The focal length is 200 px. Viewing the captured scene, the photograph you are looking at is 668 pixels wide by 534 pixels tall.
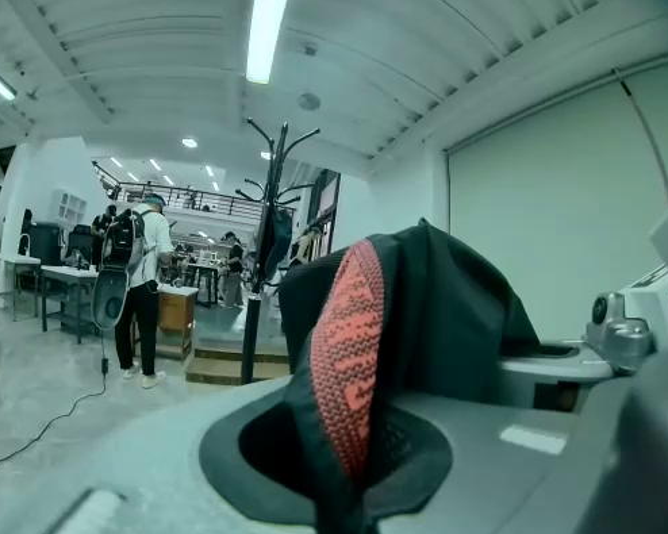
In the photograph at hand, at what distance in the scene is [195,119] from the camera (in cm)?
187.8

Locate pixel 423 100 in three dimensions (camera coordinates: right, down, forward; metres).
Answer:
(0.906, -1.628, 1.618)

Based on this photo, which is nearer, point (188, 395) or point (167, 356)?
point (188, 395)

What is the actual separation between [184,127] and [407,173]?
277.4cm

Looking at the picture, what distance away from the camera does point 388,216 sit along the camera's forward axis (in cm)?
244.6

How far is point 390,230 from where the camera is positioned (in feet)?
7.856

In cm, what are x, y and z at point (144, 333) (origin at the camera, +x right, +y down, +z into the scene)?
(-158.7, 55.4, 125.2)

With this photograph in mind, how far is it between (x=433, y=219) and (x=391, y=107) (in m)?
1.247

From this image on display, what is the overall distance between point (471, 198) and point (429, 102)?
1.030 meters

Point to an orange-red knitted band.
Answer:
(350,337)

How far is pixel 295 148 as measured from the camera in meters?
2.442

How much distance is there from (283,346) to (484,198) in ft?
8.609

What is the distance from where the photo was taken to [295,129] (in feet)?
7.420

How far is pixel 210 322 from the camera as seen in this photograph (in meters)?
2.575

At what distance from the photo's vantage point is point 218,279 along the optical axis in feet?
11.663

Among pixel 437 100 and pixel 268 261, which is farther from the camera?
pixel 437 100

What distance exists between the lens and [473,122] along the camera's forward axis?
57.99 inches
